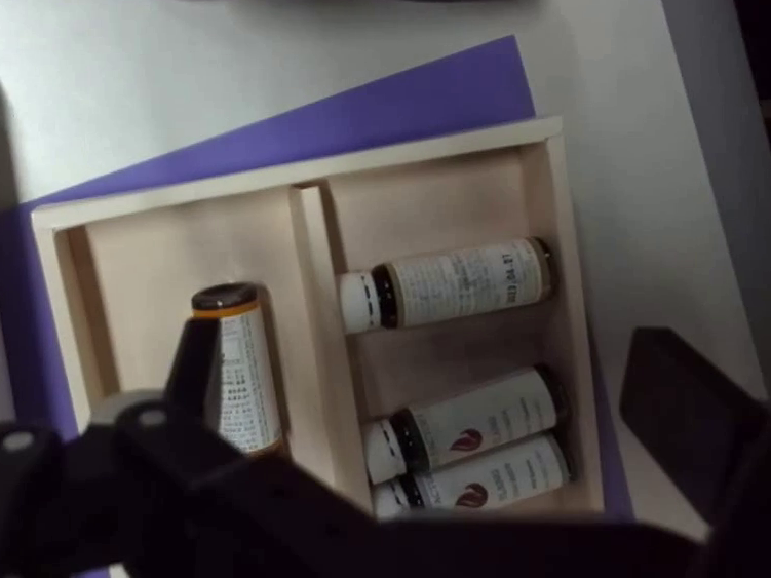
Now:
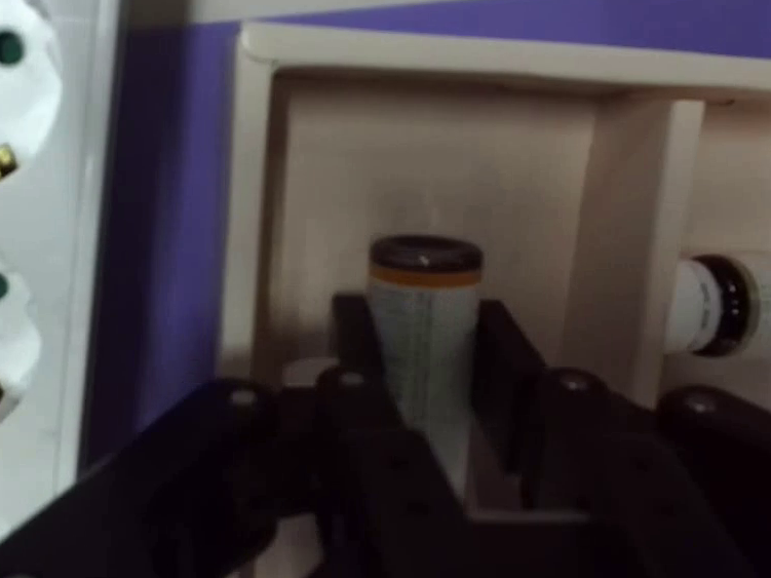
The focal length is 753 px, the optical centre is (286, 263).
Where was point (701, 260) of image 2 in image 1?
[372, 269]
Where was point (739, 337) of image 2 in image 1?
[396, 314]
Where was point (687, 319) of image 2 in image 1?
[359, 310]
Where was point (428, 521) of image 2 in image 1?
on the gripper
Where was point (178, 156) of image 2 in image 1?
[37, 277]
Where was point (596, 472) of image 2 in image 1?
on the gripper
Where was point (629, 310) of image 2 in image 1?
[321, 313]
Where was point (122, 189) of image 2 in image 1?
[10, 302]
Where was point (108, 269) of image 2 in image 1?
[13, 349]
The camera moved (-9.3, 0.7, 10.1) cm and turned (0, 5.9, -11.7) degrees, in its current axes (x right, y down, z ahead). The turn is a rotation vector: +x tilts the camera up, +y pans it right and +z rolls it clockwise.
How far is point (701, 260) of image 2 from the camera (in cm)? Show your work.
Same point in image 1: (372, 269)
Lens distortion: small
Without the rotation = (372, 269) rotated by (0, -5.9, 11.7) degrees = (292, 278)
Parallax in x = 292 - 701 = -409 px
Pixels from centre = 292 - 286 = 6 px
Depth = (focal length * move right - pixels from centre * move ahead) / parallax = (753 * (-9.3) - 6 * 10.1) / (-409) = (-7002.9 - 60.6) / (-409) = -7063.5 / (-409) = 17.3 cm
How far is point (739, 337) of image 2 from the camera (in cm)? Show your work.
Same point in image 1: (396, 314)
Lens distortion: small
Without the rotation = (396, 314) rotated by (0, -5.9, 11.7) degrees = (306, 327)
Parallax in x = 306 - 739 = -433 px
Pixels from centre = 306 - 286 = 20 px
Depth = (focal length * move right - pixels from centre * move ahead) / parallax = (753 * (-9.3) - 20 * 10.1) / (-433) = (-7002.9 - 202) / (-433) = -7204.9 / (-433) = 16.6 cm
